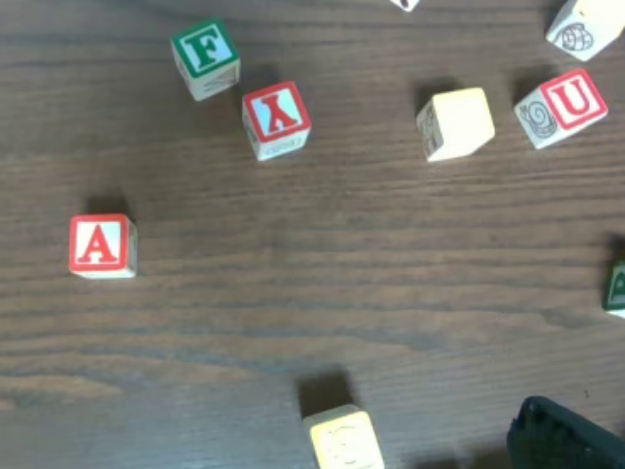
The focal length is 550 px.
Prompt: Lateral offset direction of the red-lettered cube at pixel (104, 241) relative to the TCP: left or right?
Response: left

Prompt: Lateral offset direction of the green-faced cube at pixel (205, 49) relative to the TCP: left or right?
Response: left

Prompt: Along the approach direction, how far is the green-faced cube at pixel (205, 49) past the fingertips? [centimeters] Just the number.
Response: 25.1

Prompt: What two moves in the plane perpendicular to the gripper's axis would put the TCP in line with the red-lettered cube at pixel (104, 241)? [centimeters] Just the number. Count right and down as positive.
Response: (-7.1, 5.7)

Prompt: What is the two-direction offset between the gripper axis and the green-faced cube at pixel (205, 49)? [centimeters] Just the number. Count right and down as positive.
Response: (-1.9, -3.0)

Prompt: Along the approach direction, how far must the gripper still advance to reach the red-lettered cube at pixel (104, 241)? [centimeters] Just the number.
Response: 18.5

